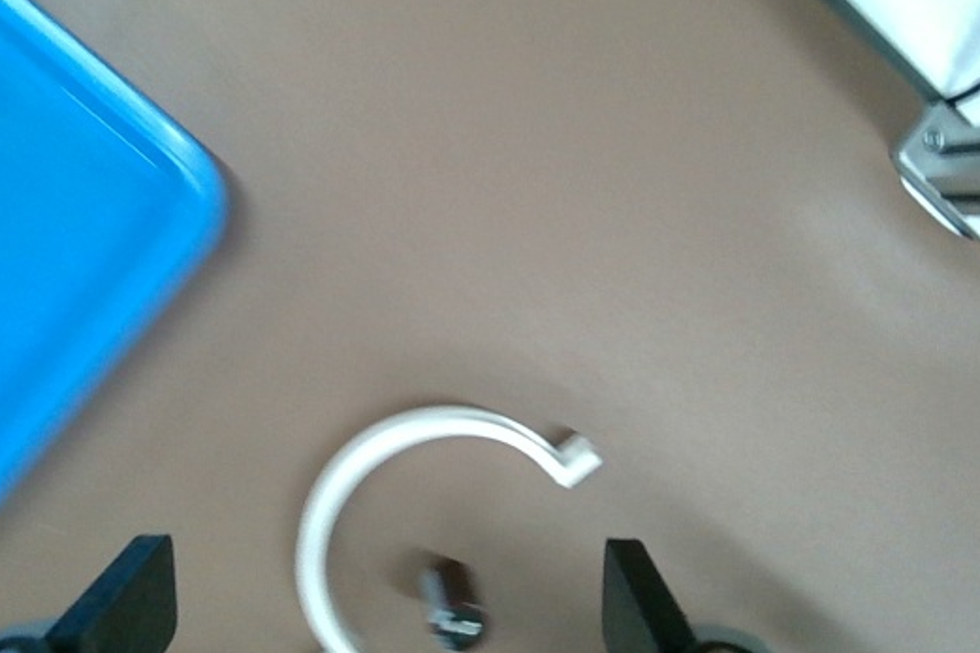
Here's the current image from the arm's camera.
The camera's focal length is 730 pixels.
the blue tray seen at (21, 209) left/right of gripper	left
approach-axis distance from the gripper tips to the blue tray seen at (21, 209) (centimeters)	21
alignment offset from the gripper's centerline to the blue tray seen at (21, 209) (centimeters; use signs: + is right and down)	[-20, -9]
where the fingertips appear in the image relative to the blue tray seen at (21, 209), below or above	below
